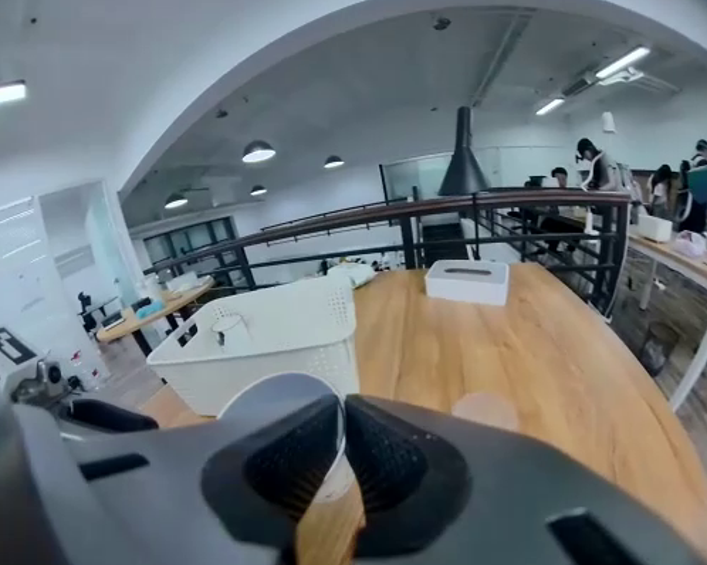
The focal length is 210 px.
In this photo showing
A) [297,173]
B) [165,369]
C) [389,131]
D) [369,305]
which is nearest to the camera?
[165,369]

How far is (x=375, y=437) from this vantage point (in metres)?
0.079

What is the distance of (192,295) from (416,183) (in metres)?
6.405

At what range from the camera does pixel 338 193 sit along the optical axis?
6.131 meters

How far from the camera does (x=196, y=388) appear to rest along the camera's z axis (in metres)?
0.266

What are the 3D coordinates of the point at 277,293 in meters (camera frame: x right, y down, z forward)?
(-0.174, 0.024, 0.472)

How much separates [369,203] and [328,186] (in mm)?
1348

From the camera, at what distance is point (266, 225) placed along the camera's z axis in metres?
5.940

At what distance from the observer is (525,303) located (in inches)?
18.13

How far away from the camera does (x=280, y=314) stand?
48.5 centimetres

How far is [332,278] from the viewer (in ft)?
1.554

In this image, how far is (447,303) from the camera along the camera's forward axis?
0.541 meters

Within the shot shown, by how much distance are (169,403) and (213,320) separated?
0.723ft

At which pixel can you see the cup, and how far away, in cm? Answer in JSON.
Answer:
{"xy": [260, 395], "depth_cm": 12.1}

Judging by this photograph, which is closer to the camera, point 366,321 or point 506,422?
point 506,422

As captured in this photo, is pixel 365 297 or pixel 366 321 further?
pixel 365 297

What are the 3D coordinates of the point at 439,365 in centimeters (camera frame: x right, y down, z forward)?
(15.3, 14.6, 35.2)
